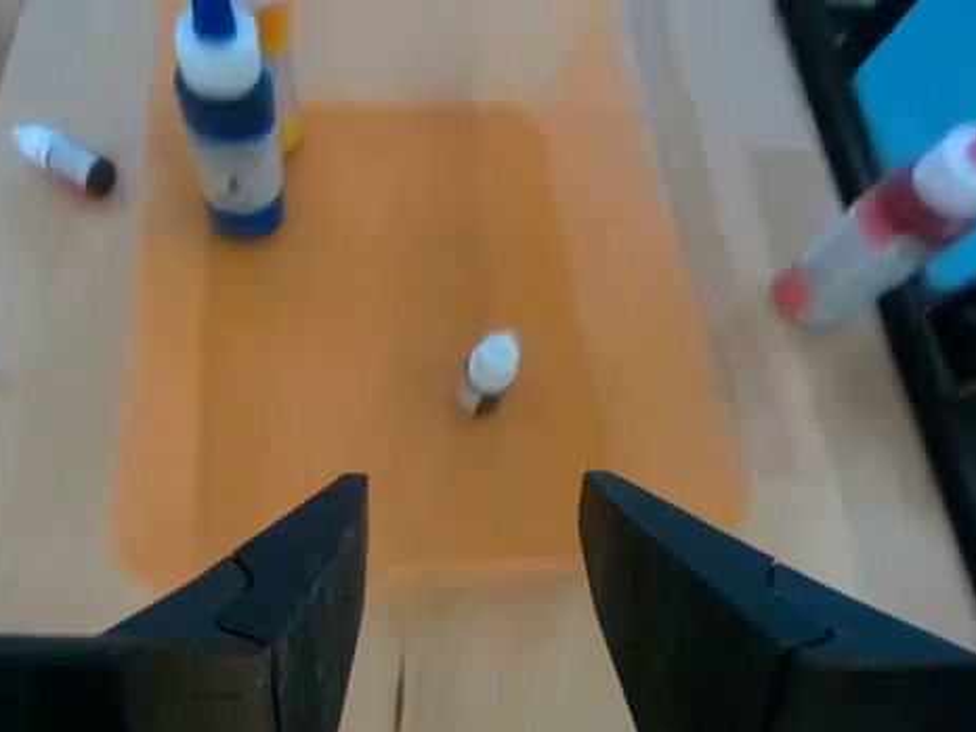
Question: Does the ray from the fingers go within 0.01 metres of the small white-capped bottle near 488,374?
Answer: nope

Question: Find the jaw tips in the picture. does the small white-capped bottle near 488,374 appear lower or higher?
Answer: higher

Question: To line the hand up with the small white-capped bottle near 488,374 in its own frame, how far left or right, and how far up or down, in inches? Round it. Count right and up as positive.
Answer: (1, -1)

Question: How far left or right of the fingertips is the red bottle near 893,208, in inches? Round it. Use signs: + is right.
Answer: 7

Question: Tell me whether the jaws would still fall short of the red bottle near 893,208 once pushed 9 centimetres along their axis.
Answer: yep

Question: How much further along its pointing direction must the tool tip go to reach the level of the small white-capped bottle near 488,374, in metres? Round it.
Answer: 0.14

